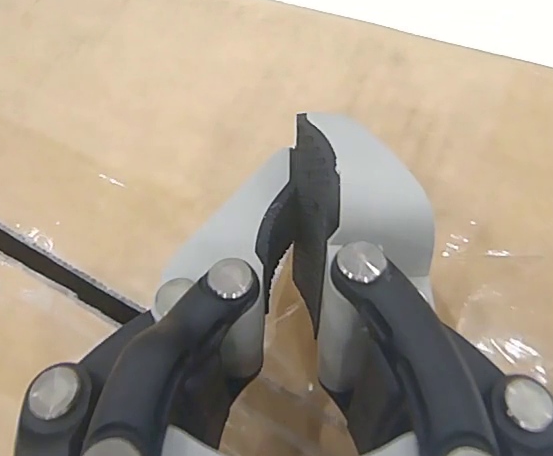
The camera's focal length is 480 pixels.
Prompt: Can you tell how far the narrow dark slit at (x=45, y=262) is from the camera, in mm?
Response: 160

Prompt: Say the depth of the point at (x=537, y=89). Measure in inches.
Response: 5.3

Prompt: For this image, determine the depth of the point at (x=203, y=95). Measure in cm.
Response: 16.4

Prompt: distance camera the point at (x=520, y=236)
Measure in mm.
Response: 122

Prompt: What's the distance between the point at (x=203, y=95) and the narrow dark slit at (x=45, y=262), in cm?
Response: 7.4

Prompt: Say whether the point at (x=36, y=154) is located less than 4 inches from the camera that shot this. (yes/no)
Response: No.

